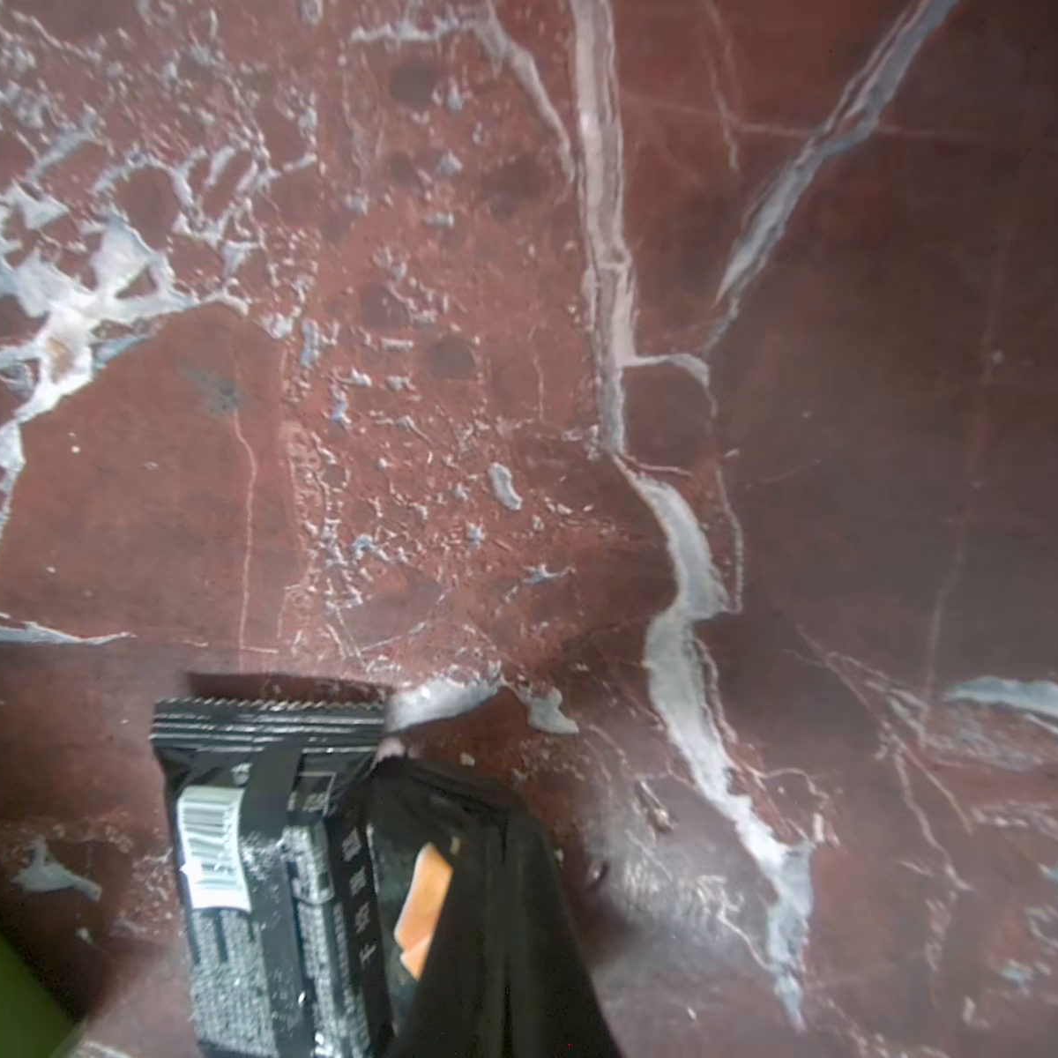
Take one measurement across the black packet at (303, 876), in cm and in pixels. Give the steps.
True size ≈ 4.3 cm
Opposite edges: (178, 880), (372, 875)
Size in the image = sqrt((372 - 178)^2 + (880 - 875)^2) = 194 px
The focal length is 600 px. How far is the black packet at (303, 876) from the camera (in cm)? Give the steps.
Distance from the camera = focal length * true size / size in the image = 600 * 4.3 / 194 = 13.3 cm
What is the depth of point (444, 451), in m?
0.13
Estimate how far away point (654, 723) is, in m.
0.13
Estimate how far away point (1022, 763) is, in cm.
11.5
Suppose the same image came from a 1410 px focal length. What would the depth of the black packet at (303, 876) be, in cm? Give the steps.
Distance from the camera = focal length * true size / size in the image = 1410 * 4.3 / 194 = 31.3 cm
